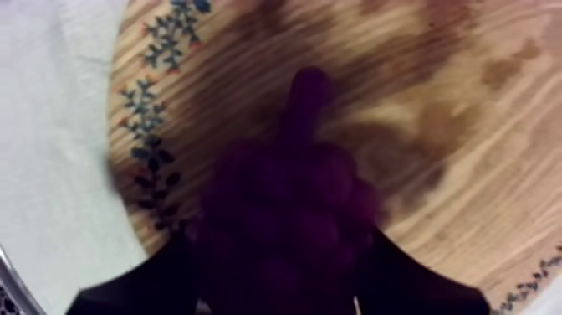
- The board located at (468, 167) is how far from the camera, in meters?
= 0.143
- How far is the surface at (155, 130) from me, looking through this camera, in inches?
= 5.0
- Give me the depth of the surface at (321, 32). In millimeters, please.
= 120
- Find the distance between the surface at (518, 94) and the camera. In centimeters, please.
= 12.9
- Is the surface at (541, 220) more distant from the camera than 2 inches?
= yes
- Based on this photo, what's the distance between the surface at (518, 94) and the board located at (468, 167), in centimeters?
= 4.6
